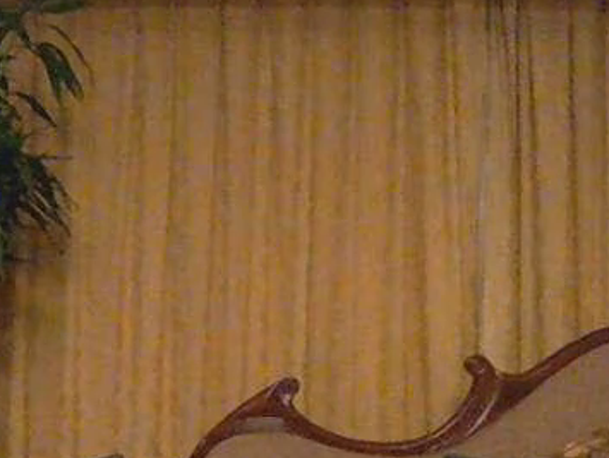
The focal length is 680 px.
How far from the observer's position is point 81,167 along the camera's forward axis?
2578 millimetres

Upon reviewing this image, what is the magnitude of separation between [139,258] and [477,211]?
50.25 inches

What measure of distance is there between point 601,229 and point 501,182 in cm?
40.8

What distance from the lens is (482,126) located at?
8.673 feet

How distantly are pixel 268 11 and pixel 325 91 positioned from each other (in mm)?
382

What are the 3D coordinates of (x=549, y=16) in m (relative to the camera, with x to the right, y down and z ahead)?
(0.919, -0.793, 2.733)

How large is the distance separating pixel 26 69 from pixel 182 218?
2.760 ft

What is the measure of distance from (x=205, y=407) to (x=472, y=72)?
1612 mm

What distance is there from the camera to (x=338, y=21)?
2.692m

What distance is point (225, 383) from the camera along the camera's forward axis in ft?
8.170

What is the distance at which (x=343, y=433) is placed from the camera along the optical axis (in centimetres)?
246.1

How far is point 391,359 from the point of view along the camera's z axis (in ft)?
8.286

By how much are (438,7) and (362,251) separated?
0.965 metres

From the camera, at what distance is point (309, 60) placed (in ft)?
8.737

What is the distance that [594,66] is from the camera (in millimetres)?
2708

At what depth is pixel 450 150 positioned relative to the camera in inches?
103.07

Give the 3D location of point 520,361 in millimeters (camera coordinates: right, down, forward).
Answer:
(787, 486, 2492)

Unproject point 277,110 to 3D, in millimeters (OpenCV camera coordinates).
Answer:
(-109, -442, 2628)
